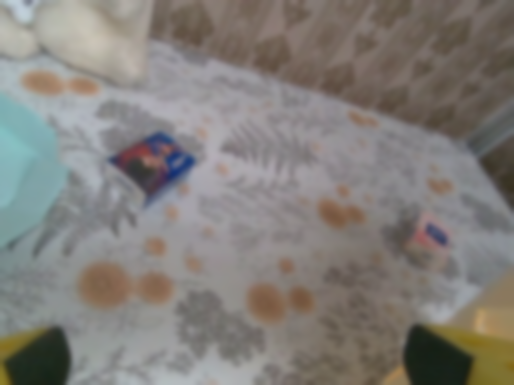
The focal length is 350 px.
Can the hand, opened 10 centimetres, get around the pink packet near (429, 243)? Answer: Yep
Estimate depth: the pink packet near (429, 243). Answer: 45.0 centimetres
